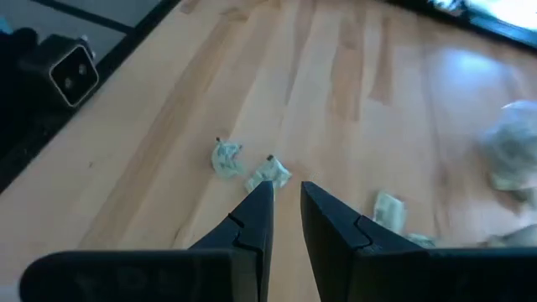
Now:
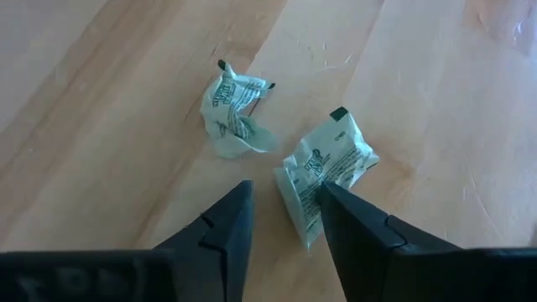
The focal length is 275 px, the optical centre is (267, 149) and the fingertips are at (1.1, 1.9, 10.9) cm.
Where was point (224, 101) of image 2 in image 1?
[222, 154]
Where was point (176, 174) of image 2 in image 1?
[203, 188]
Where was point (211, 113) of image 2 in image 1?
[217, 159]
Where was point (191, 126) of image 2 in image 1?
[206, 167]
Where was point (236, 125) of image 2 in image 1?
[229, 163]
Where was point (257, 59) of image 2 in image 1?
[232, 135]
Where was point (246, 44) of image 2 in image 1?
[226, 129]
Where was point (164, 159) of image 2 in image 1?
[196, 182]
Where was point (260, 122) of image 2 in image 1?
[238, 162]
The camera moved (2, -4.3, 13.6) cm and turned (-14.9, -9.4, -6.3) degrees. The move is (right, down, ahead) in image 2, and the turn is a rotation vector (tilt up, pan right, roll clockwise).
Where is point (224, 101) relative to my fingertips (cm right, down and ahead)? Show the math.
Match in image 1: (222, 154)
Lens distortion: small
Corrected for the turn = (222, 154) rotated by (14.9, 9.4, 6.3) degrees = (271, 79)
Parallax in x = 271 − 224 = 47 px
Pixels from centre = 271 − 267 = 4 px
Depth = (focal length × move right − pixels from centre × move ahead) / parallax = (275 × 2 − 4 × 13.6) / 47 = (550 − 54.4) / 47 = 495.6 / 47 = 10.5 cm
Right of the camera = (x − centre x) × depth / focal length = (224 − 267) × 10.5 / 275 = -1.6 cm
Down from the camera = (y − centre y) × depth / focal length = (101 − 149) × 10.5 / 275 = -1.8 cm
Offset = (right, down, depth) − fingertips = (-1.6, -1.8, 10.5) − (1.1, 1.9, 10.9) = (-2.7, -3.7, -0.4) cm
Would closing now pinch that exact spot? no
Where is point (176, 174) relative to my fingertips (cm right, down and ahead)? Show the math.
Match in image 1: (203, 188)
Lens distortion: small
Corrected for the turn = (203, 188) rotated by (14.9, 9.4, 6.3) degrees = (250, 111)
Parallax in x = 250 − 176 = 74 px
Pixels from centre = 250 − 267 = -17 px
Depth = (focal length × move right − pixels from centre × move ahead) / parallax = (275 × 2 − (-17) × 13.6) / 74 = (550 − (-231.2)) / 74 = 781.2 / 74 = 10.6 cm
Right of the camera = (x − centre x) × depth / focal length = (176 − 267) × 10.6 / 275 = -3.5 cm
Down from the camera = (y − centre y) × depth / focal length = (174 − 149) × 10.6 / 275 = 1.0 cm
Offset = (right, down, depth) − fingertips = (-3.5, 1.0, 10.6) − (1.1, 1.9, 10.9) = (-4.6, -0.9, -0.3) cm
Would closing now pinch that exact spot? maybe
